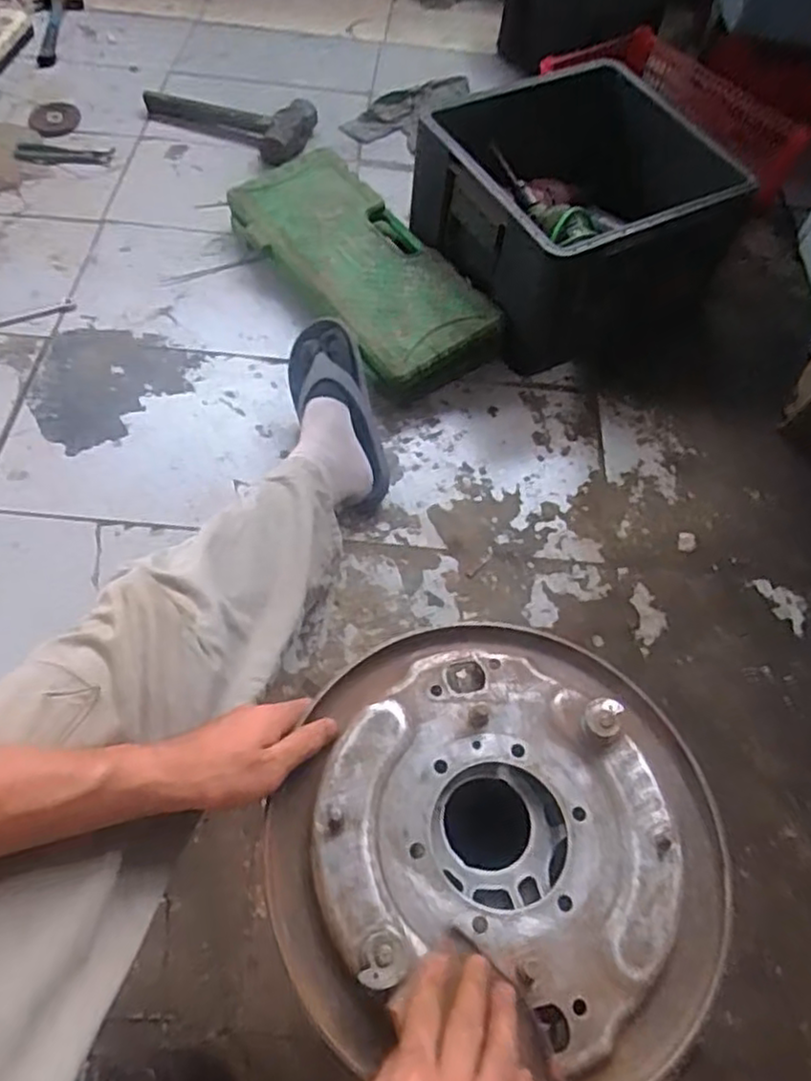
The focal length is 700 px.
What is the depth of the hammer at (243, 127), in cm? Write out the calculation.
Edges: (146, 112), (317, 121)
True span across the line of sight ≈ 32.3 cm
Span in pixels = √((317 - 146)² + (121 - 112)²) = 171 px
Distance from the camera = focal length · true span / span in pixels = 700 · 32.3 / 171 = 132.2 cm
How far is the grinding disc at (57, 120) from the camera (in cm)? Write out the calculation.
Edges: (27, 120), (80, 120)
True span across the line of sight ≈ 9.9 cm
Span in pixels = 80 - 27 = 53 px
Distance from the camera = focal length · true span / span in pixels = 700 · 9.9 / 53 = 130.8 cm
